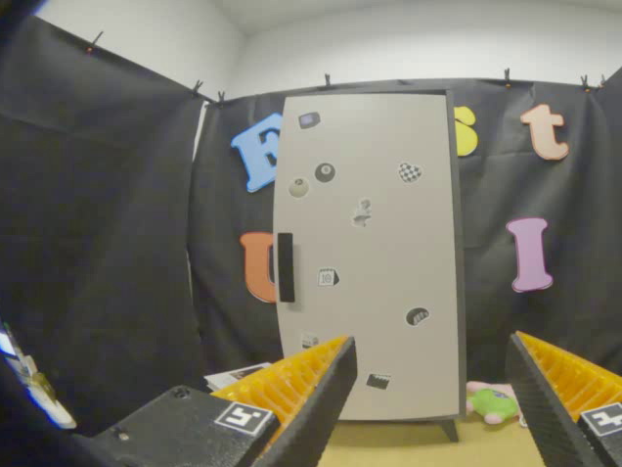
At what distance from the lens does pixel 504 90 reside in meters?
1.069

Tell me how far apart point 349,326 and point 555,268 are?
0.839 meters

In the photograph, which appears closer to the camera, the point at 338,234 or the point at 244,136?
the point at 338,234

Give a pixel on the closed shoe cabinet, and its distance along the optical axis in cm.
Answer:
(369, 252), 64.9 cm

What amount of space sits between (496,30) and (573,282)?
77.10 inches

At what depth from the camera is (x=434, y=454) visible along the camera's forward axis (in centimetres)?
54.7

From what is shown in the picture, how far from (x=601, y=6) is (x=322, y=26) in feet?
7.903

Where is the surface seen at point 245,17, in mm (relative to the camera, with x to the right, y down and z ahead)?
(-785, -2005, 2101)

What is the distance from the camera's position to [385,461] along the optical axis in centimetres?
56.2

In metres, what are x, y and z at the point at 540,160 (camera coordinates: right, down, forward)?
(0.853, -0.333, 0.963)

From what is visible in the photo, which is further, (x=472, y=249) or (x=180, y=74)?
(x=180, y=74)

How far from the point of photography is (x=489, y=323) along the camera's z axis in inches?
38.61

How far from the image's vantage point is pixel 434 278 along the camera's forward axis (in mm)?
597

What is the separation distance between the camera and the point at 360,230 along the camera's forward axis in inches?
25.95

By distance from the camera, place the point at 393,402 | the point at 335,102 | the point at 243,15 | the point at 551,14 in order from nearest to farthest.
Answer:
the point at 393,402
the point at 335,102
the point at 551,14
the point at 243,15

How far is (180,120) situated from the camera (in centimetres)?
136.0

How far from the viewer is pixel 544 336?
35.58 inches

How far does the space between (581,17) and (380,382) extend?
9.762 ft
